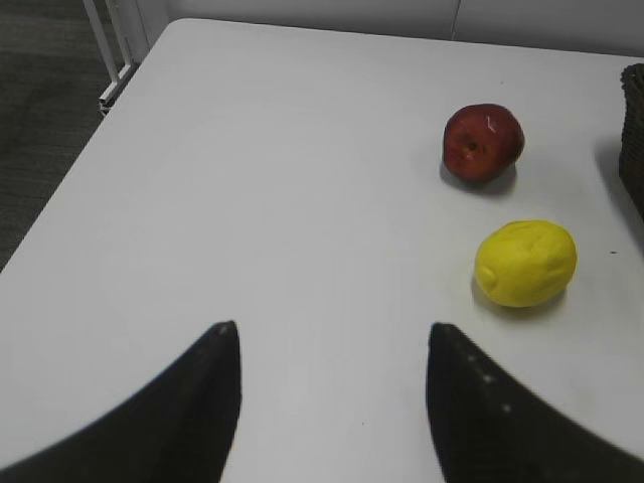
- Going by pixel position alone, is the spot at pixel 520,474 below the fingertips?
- yes
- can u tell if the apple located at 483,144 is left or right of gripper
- right
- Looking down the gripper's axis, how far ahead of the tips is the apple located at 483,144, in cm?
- 31.1 centimetres
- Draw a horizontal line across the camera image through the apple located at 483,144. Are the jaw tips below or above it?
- below
